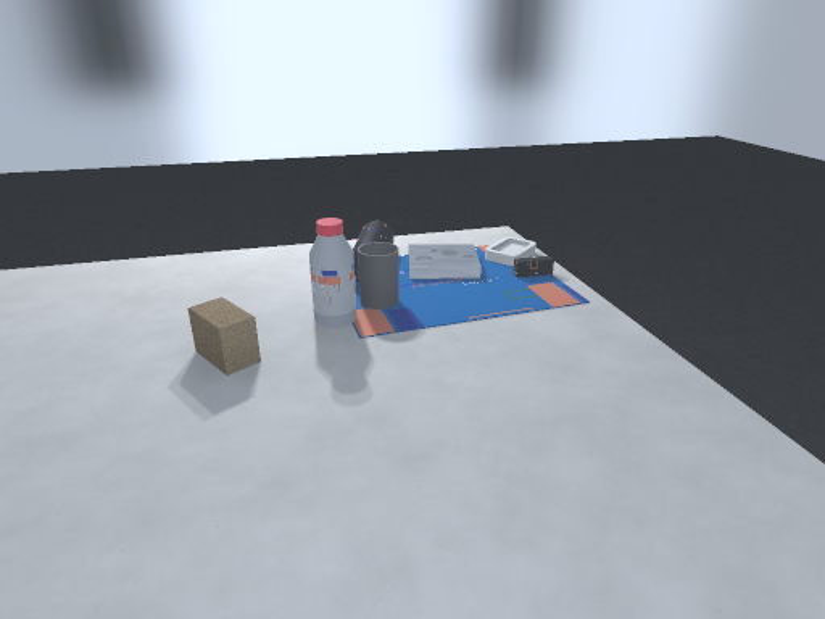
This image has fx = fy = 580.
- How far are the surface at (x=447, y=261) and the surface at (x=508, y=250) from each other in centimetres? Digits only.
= 12.8
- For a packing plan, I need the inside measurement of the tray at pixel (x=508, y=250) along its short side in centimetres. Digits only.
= 4.0
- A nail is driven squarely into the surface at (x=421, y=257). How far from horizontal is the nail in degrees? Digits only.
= 88
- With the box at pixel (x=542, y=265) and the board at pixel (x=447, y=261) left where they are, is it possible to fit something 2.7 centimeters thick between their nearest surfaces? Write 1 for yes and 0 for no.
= 1
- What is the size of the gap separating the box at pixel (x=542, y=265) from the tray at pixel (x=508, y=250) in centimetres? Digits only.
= 3.1
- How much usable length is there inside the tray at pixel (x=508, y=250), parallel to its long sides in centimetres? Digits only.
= 6.4
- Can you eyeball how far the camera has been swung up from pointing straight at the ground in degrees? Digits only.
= 64
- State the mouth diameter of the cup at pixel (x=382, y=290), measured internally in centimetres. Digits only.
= 4.7
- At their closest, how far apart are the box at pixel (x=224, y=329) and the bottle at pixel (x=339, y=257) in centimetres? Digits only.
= 9.5
